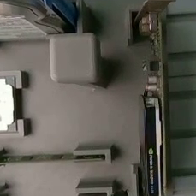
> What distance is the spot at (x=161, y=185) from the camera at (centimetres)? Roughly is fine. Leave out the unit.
26
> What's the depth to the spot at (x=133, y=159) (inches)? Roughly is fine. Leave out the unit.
13
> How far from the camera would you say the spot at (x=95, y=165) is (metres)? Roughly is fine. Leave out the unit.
0.34
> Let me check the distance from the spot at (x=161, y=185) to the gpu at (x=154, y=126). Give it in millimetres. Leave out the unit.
48
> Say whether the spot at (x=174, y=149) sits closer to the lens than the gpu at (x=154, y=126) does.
nope
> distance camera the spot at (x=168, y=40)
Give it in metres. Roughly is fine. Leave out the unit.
0.34
